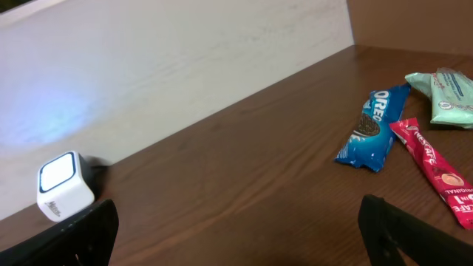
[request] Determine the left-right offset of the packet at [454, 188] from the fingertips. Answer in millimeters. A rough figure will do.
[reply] Measured left/right from the fingertips, the packet at [454, 188] sits 222mm right.
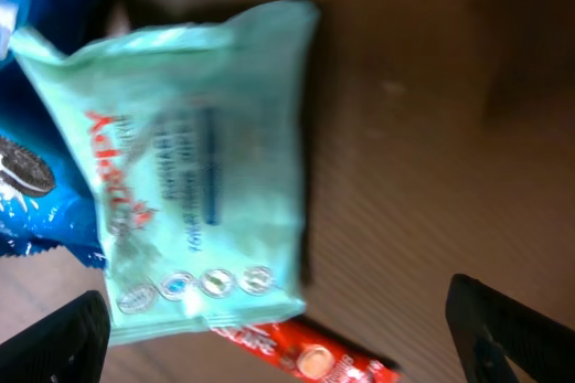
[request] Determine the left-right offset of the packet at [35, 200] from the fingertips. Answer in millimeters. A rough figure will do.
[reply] Measured left/right from the fingertips, the packet at [35, 200] sits 80mm left.
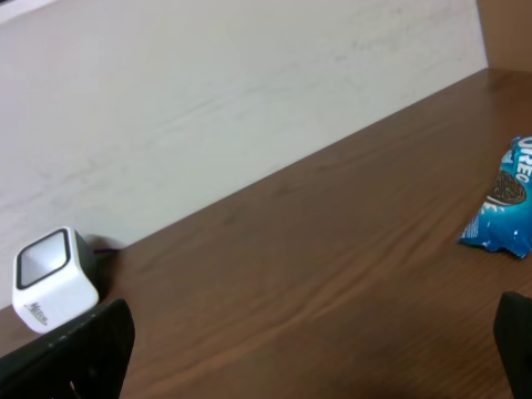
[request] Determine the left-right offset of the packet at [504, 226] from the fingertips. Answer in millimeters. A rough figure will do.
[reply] Measured left/right from the fingertips, the packet at [504, 226] sits 164mm right.
